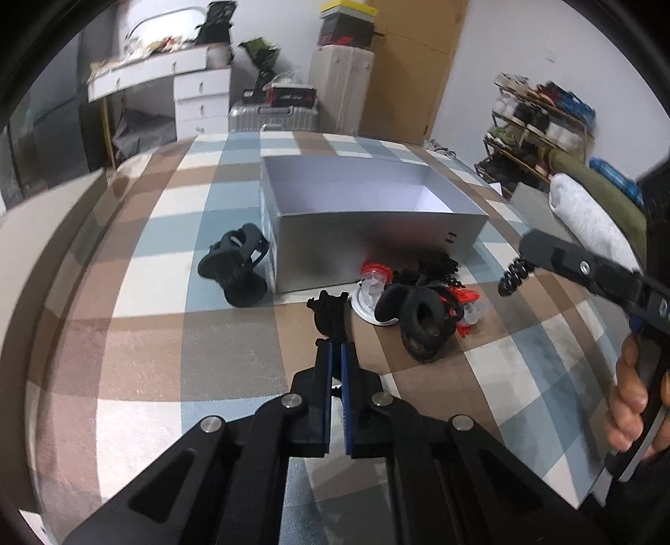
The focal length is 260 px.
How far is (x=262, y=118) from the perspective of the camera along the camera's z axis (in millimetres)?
1073

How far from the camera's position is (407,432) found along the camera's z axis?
0.06 m

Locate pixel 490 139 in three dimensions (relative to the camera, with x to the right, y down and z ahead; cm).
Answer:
(95.8, -90.6, 119.1)

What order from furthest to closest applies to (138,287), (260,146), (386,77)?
(386,77)
(260,146)
(138,287)

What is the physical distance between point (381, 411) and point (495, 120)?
186.1 cm

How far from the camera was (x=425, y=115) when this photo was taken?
1877 millimetres

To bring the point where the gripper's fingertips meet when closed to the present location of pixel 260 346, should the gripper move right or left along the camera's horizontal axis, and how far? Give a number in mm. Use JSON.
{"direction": "left", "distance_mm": 45}

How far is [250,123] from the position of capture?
3.525 feet

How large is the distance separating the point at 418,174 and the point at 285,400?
259 mm

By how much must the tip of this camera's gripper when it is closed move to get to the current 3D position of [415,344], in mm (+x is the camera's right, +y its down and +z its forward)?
(51, 2, 27)

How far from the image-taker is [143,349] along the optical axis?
12.8 centimetres

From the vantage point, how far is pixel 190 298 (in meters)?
0.16

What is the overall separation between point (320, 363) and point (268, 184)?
12.1cm

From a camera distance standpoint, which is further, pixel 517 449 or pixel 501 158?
pixel 501 158

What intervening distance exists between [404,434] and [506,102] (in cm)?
176.3

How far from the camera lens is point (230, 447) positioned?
60mm

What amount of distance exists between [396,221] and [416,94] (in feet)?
7.64

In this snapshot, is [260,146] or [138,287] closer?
[138,287]

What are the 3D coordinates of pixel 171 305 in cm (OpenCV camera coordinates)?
(-11.5, 1.4, 15.4)

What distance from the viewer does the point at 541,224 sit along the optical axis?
0.37 metres

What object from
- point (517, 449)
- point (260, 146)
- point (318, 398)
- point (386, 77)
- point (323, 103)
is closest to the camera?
point (318, 398)

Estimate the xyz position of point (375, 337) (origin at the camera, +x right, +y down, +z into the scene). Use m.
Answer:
(0.027, 0.034, 0.169)

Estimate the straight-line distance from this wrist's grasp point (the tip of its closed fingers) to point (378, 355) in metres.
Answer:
0.04

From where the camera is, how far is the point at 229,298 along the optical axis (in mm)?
160

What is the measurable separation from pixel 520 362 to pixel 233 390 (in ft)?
0.72

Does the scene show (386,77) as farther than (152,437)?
Yes

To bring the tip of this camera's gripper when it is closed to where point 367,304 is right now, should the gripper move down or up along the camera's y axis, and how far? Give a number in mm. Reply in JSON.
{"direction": "up", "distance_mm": 22}
